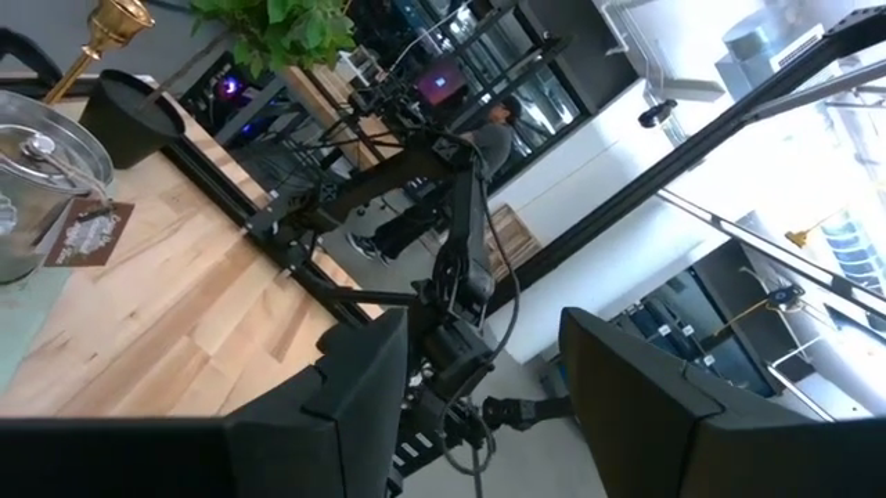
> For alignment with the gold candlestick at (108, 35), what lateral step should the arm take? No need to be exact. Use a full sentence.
Measured sideways from the fingers, the position of the gold candlestick at (108, 35) is 0.24 m to the left.
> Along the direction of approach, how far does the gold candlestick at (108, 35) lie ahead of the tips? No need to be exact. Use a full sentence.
Along the gripper's pointing direction, the gold candlestick at (108, 35) lies ahead of the fingertips by 0.23 m.
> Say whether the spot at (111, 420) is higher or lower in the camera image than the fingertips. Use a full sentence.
In the camera image, the spot at (111, 420) appears lower than the fingertips.
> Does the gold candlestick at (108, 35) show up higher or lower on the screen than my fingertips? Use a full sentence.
The gold candlestick at (108, 35) is higher in the photo.
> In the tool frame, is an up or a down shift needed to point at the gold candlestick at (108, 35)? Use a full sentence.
To aim directly at the gold candlestick at (108, 35), the end effector must shift, in its own frame, up.
